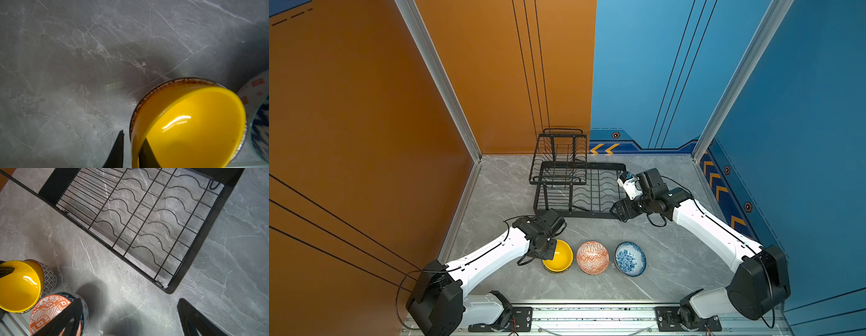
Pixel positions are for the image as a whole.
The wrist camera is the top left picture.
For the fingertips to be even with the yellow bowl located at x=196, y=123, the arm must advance 2cm.
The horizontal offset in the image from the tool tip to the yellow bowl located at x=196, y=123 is 8cm to the right.
